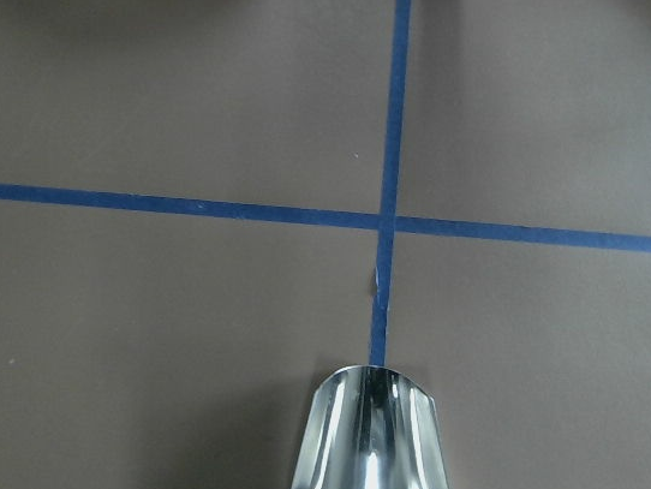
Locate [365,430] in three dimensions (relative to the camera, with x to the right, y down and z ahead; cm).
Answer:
(2.3, 10.8, 32.4)

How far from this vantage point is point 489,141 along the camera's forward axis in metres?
0.353

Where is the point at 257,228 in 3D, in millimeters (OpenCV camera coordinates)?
(-43, -10, 352)

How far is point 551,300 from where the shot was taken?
34.6cm

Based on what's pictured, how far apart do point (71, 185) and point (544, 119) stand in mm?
306

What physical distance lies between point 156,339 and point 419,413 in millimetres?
167

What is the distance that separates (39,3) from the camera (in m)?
0.364

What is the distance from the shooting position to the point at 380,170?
0.353 m

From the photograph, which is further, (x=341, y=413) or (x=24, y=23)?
(x=24, y=23)

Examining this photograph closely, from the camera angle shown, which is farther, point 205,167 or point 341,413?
point 205,167

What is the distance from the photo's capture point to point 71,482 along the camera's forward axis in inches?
13.54

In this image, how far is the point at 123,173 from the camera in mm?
356

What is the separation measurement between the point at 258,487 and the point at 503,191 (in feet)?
0.782

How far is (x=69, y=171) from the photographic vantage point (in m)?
0.357

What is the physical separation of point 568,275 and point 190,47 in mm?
283

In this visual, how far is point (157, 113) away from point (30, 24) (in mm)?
103

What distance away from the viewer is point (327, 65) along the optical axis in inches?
14.11

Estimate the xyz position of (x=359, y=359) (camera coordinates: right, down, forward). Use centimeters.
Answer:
(2.1, 7.2, 34.6)

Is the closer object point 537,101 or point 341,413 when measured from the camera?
point 341,413

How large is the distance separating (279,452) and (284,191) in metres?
0.161

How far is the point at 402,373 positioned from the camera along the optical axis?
345 millimetres
